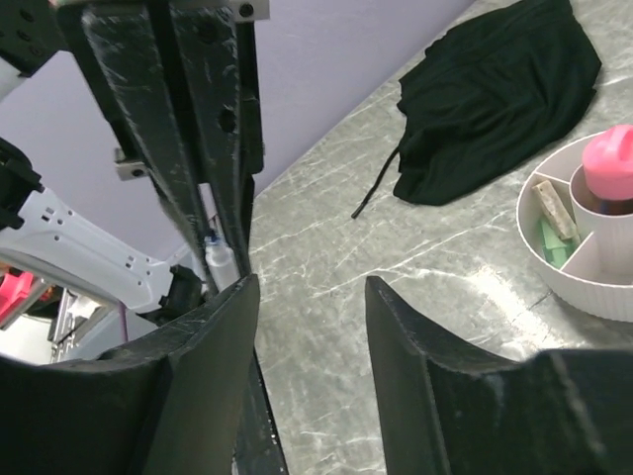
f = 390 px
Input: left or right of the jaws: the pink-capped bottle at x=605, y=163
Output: right
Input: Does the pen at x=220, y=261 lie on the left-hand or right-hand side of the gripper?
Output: left
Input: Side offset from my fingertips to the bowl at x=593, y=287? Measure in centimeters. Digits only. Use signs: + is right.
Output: 20.3
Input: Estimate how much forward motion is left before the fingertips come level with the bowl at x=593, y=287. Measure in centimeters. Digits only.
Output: 7.2
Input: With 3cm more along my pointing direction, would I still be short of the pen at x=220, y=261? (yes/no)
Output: no
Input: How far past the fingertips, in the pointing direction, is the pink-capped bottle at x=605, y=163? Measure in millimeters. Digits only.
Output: 123
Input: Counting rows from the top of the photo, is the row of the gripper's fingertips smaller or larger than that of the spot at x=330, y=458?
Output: smaller
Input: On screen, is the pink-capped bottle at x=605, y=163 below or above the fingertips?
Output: above
